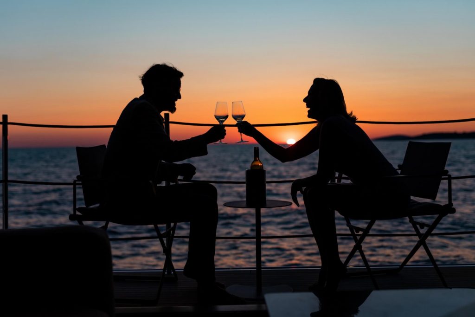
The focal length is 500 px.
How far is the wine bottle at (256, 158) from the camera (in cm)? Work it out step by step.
Endpoints: (256, 146), (256, 169)
Actual size ~ 12.8 cm
Size in pixels = 169 - 146 = 23 px
Depth = focal length * actual size / size in pixels = 500 * 12.8 / 23 = 278.3 cm
